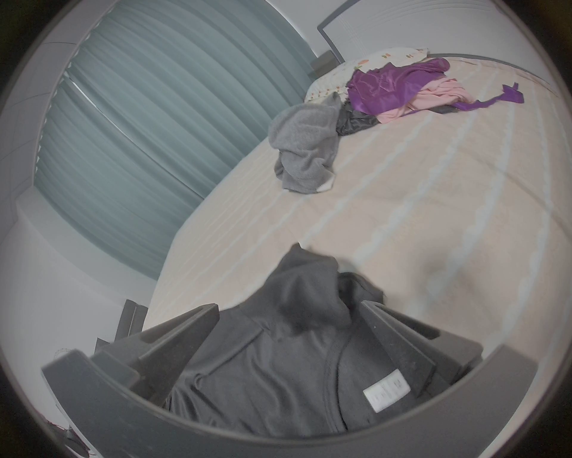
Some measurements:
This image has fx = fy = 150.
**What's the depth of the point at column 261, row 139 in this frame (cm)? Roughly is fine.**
124 cm.

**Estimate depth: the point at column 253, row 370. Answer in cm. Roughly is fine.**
14 cm.

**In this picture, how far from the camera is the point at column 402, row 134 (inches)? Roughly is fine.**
8 in.

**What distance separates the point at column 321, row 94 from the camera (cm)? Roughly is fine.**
70 cm.

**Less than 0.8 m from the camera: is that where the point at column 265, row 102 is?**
Nope.

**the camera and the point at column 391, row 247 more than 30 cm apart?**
Nope.

